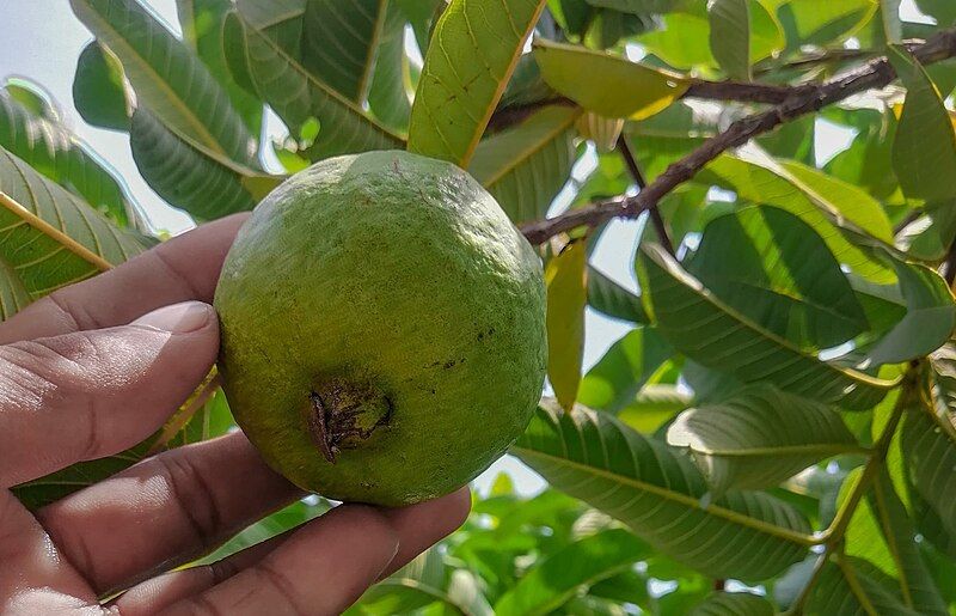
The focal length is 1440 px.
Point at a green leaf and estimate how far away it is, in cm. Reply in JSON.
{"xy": [662, 496], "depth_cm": 43.2}
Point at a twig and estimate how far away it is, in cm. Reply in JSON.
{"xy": [642, 187], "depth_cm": 47.2}
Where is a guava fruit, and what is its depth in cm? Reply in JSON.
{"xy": [380, 329], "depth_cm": 32.8}
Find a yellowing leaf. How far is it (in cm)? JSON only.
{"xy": [567, 319], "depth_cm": 41.6}
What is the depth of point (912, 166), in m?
0.423
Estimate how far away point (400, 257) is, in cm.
33.1
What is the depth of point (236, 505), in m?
0.414
